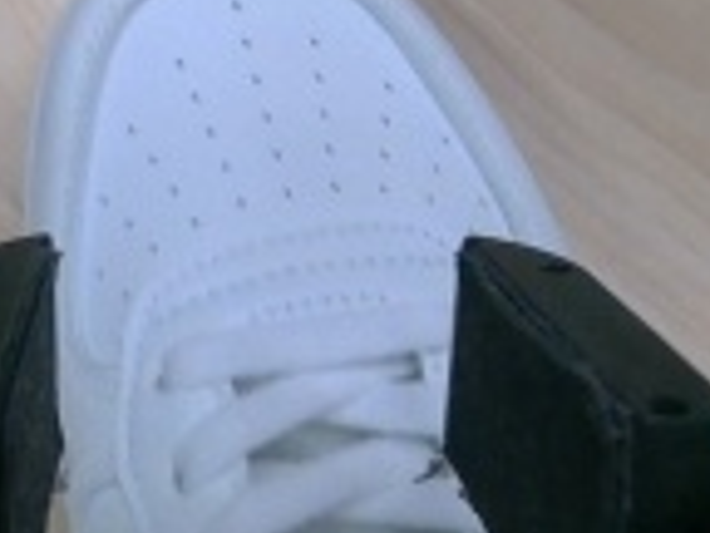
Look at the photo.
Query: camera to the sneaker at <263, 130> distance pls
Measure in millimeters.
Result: 180 mm
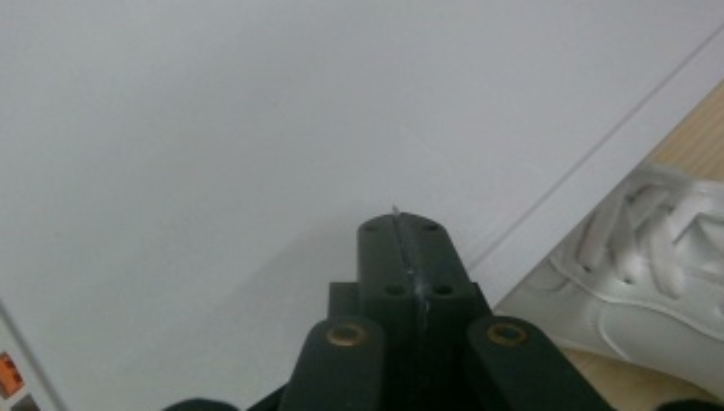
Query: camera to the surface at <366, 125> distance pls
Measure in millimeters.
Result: 133 mm
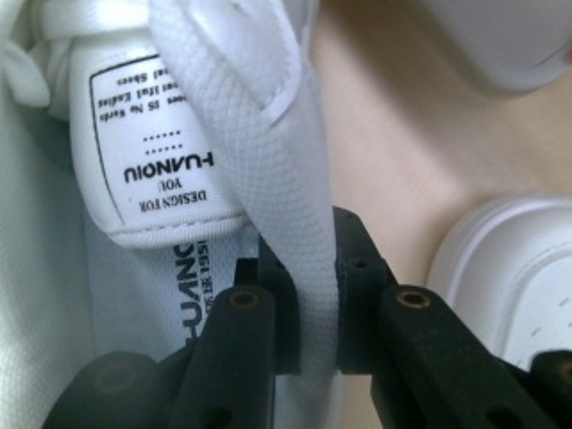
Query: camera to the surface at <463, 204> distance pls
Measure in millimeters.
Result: 198 mm
